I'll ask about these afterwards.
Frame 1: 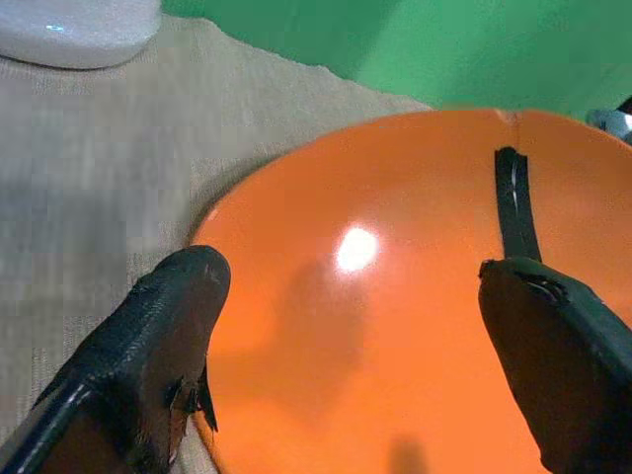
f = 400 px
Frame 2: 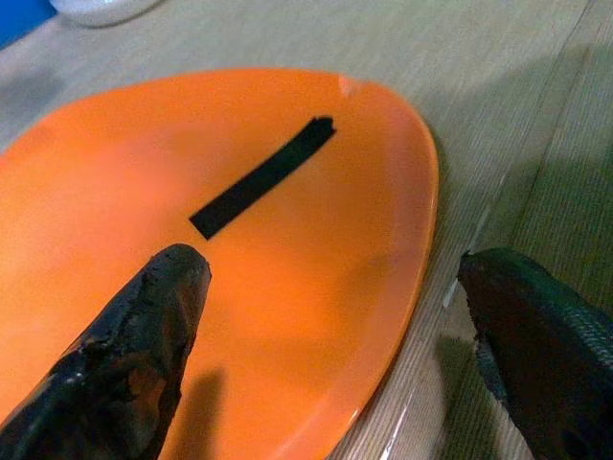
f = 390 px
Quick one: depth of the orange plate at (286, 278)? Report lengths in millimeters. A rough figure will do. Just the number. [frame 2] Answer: 134
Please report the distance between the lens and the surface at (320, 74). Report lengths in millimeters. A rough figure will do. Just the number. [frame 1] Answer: 306
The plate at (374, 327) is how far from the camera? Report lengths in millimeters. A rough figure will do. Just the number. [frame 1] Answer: 154
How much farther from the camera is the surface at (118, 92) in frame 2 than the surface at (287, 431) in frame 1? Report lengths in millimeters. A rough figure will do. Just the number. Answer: 115
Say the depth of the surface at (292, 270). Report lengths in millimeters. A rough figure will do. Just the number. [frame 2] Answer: 136
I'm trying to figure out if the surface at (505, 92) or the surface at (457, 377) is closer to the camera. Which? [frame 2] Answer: surface at (457, 377)
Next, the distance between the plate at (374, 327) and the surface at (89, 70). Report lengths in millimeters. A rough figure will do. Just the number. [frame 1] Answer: 164
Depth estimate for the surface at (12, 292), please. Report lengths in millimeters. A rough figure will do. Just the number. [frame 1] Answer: 108
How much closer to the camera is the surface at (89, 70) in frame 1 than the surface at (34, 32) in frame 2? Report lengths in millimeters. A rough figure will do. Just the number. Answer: 156
